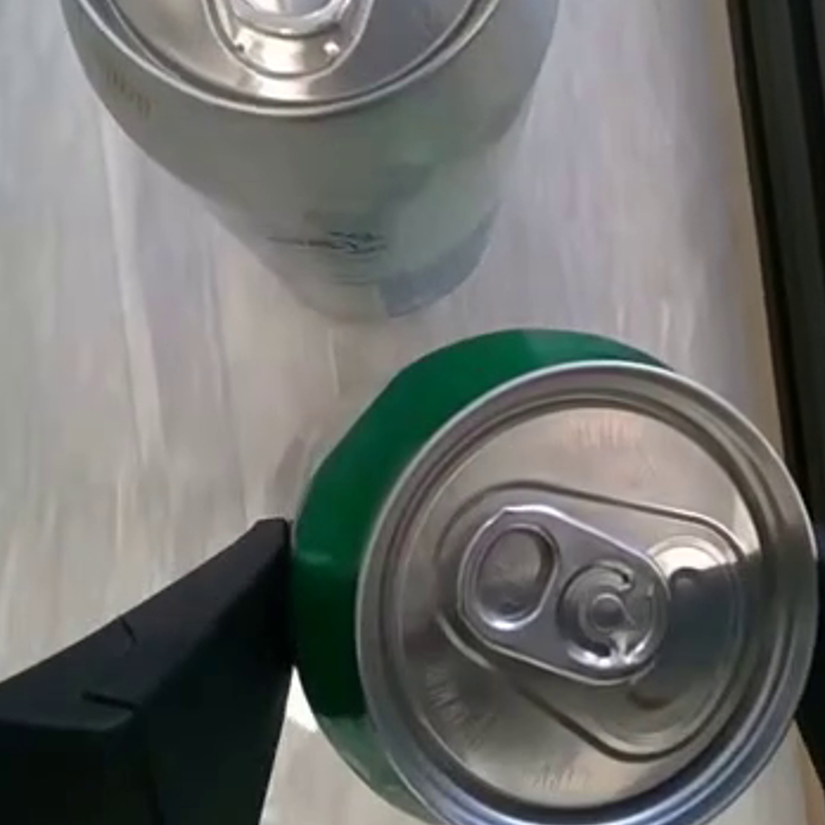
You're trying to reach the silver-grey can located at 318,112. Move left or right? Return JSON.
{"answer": "left"}
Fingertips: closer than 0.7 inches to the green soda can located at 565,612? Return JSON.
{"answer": false}
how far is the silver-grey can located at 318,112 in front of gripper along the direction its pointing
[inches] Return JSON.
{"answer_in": 0.2}
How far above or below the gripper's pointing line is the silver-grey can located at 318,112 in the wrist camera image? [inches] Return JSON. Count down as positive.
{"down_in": -2.3}
